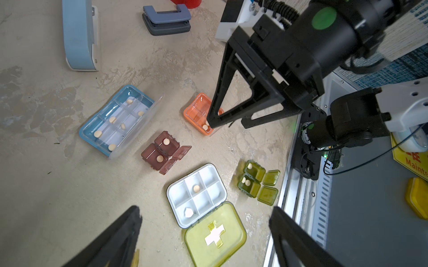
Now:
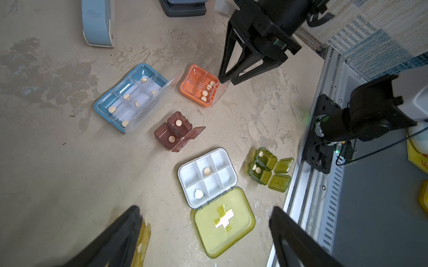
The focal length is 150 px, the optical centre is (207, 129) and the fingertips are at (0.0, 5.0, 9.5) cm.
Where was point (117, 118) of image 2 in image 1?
[103, 142]
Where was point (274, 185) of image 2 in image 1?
[263, 198]
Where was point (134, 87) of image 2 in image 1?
[120, 109]
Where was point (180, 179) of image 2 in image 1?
[169, 199]
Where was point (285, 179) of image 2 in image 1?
[273, 192]
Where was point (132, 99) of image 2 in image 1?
[119, 121]
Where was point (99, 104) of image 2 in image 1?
[85, 130]
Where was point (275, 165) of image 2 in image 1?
[264, 177]
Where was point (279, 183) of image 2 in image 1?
[268, 196]
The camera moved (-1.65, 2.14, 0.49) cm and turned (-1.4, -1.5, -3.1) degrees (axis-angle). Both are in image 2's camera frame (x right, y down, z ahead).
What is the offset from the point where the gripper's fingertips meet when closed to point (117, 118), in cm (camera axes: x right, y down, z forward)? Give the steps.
In image 1: (103, 142)
Lens distortion: small, but non-square pixels can throw off triangulation
Depth ≈ 23.5 cm
Right of the camera = (x - centre x) × depth / focal length = (117 - 207) × 23.5 / 150 = -14.1 cm
Down from the camera = (y - centre y) × depth / focal length = (118 - 129) × 23.5 / 150 = -1.7 cm
Offset = (right, down, depth) - fingertips = (-14.1, -1.7, 23.5) - (0.0, 5.0, 9.5) = (-14.1, -6.7, 14.0) cm
Between the fingers? no
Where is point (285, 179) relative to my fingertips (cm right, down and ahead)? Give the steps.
In image 1: (273, 192)
Lens distortion: small, but non-square pixels can throw off triangulation
Depth ≈ 24.5 cm
Right of the camera ≈ 12.9 cm
Down from the camera ≈ 7.7 cm
Offset = (right, down, depth) - fingertips = (12.9, 7.7, 24.5) - (0.0, 5.0, 9.5) = (12.9, 2.7, 15.0) cm
Between the fingers? no
